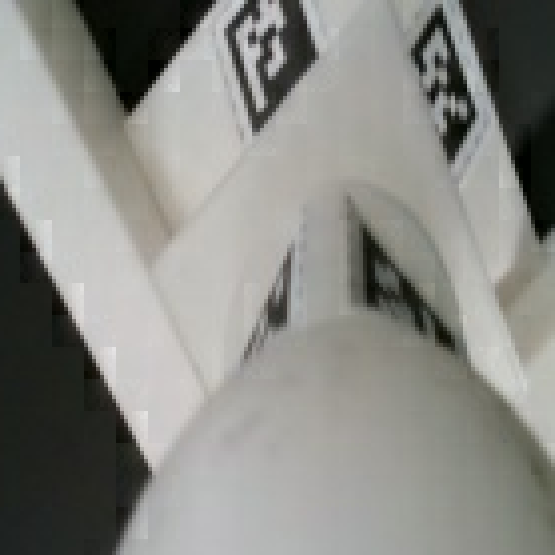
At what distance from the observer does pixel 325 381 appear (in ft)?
0.188

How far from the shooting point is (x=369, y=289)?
7.5 cm

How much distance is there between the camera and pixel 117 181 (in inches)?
6.49

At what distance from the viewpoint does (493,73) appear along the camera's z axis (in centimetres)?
17.7

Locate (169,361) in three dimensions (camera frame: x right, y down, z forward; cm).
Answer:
(-2.8, 1.2, 16.5)

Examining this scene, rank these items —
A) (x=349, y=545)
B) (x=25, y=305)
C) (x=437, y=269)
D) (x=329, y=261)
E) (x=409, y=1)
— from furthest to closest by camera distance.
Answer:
(x=25, y=305) → (x=409, y=1) → (x=437, y=269) → (x=329, y=261) → (x=349, y=545)

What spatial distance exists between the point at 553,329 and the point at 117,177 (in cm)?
11.5

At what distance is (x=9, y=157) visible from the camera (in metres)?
0.157

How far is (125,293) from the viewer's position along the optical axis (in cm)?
16.3

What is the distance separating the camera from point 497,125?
171 mm

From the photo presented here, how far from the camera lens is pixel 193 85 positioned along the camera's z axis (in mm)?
173

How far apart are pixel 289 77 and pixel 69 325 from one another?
0.088 metres

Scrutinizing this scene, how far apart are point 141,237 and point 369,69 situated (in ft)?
0.239

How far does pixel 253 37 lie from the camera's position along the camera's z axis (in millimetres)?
165

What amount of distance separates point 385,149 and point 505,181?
6.7cm

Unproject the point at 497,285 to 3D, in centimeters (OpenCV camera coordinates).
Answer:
(6.3, 0.1, 17.6)

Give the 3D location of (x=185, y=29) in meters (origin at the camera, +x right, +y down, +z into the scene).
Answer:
(-0.026, -0.039, 0.180)

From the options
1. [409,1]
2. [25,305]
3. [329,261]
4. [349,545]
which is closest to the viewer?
[349,545]

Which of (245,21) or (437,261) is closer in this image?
(437,261)

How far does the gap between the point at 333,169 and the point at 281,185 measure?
0.034 feet

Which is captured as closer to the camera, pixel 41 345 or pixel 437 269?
pixel 437 269

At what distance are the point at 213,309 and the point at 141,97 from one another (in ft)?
0.227

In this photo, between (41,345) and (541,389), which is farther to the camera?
(41,345)
